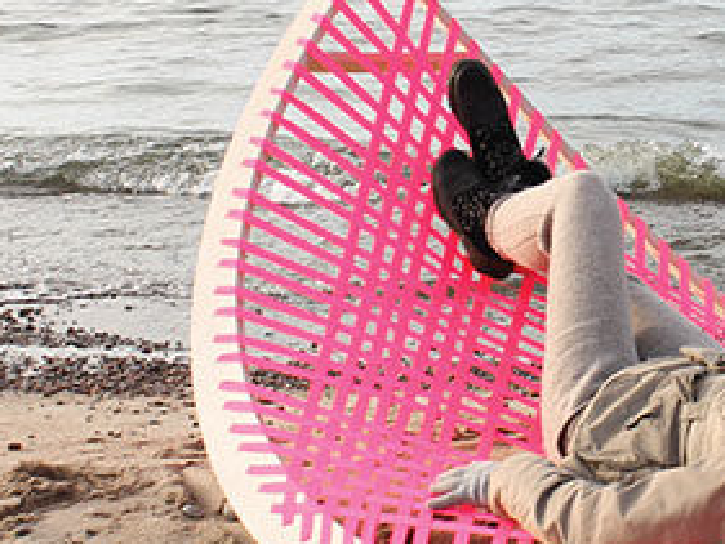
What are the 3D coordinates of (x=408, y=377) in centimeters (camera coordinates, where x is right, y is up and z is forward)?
(12, -26, 352)

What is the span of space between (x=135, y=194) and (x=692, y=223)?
132 inches

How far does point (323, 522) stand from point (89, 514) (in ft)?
2.68

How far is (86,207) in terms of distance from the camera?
8543mm

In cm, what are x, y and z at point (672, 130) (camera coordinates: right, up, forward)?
(222, 102, 1013)

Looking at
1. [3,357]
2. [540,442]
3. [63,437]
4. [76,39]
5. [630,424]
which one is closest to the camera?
[630,424]

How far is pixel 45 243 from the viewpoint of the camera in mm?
7618

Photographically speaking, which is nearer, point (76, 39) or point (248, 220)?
point (248, 220)

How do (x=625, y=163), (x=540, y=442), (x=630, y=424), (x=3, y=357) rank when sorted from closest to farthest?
1. (x=630, y=424)
2. (x=540, y=442)
3. (x=3, y=357)
4. (x=625, y=163)

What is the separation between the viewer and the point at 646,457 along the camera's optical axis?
2.66m

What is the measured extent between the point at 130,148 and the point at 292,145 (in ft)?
3.68

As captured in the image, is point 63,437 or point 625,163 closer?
point 63,437

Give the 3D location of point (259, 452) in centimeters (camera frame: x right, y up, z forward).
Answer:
(-20, -36, 298)

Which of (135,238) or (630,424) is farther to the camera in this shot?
(135,238)

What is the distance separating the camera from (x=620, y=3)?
1678 centimetres

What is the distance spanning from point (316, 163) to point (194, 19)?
7207mm

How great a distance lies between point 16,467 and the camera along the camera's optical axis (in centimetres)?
365

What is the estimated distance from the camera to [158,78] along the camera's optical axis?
12938mm

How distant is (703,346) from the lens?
3.07 m

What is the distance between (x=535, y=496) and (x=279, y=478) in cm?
58

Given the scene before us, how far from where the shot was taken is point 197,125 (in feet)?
35.5

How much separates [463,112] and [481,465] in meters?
1.17

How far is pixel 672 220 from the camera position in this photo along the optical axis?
7916 mm
